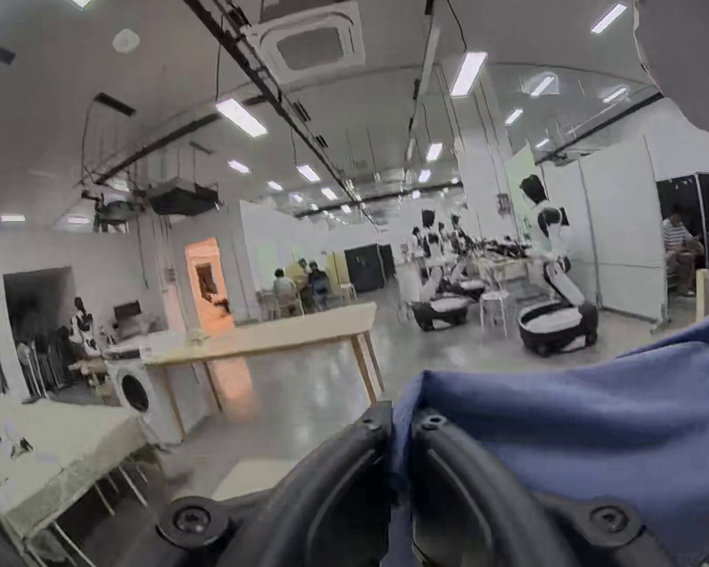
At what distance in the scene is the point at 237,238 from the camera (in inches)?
261.84

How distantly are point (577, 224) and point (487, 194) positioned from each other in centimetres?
266.8

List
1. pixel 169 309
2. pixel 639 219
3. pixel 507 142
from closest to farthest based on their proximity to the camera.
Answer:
pixel 639 219, pixel 507 142, pixel 169 309

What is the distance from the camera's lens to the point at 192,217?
6.901 m

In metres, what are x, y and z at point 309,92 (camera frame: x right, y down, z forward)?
(-1.186, -4.339, 5.625)

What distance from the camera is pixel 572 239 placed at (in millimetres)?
2845

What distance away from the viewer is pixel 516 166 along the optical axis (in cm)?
314.8

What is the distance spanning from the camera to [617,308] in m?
2.184

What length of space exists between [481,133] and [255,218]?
5.744 meters

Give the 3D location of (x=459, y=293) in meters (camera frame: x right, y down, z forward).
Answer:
(1.563, 0.151, 4.065)

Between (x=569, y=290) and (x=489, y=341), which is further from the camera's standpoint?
(x=489, y=341)

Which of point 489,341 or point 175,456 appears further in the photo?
point 489,341

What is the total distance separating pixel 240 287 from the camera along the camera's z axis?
6.780 m

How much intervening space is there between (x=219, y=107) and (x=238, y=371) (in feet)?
11.808

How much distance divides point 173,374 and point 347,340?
1.609 metres

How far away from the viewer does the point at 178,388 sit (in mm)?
2063

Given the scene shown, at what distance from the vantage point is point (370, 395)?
1678 mm

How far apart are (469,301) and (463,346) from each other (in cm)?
85.7

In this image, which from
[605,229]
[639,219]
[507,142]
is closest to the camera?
[639,219]

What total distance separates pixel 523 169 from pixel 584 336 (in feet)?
7.334

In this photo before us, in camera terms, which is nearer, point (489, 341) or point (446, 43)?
point (489, 341)

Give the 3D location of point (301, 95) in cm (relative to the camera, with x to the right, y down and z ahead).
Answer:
(-137.3, -432.2, 571.3)

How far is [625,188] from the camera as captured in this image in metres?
1.772
